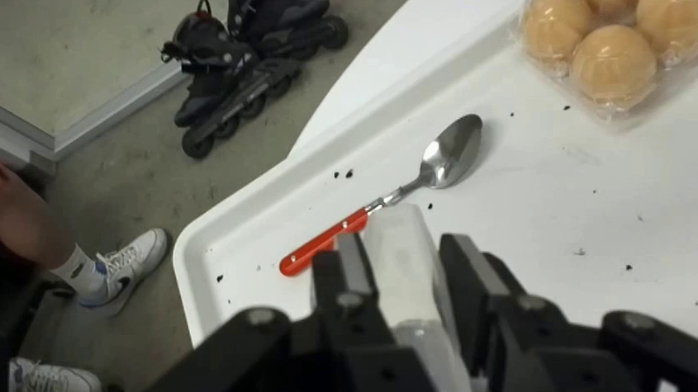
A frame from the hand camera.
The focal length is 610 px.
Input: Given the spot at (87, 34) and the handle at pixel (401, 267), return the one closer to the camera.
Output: handle at pixel (401, 267)
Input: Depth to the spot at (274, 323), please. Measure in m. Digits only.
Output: 0.116
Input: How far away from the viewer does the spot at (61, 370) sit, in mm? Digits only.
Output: 1444
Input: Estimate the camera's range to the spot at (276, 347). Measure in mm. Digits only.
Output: 110
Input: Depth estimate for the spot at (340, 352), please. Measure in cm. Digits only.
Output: 10.9
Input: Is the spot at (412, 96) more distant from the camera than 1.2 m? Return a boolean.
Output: False
